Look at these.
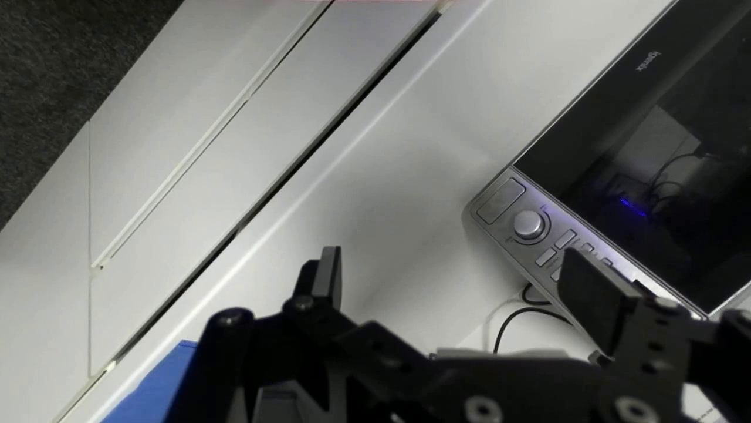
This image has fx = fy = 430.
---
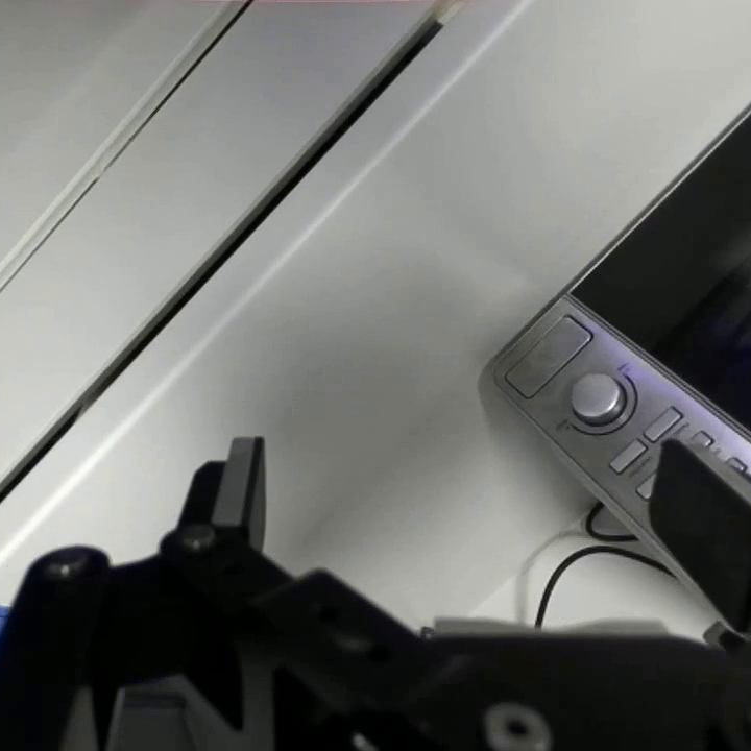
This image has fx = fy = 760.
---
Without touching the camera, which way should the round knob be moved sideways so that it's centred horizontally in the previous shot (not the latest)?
left

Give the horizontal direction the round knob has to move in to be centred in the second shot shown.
left

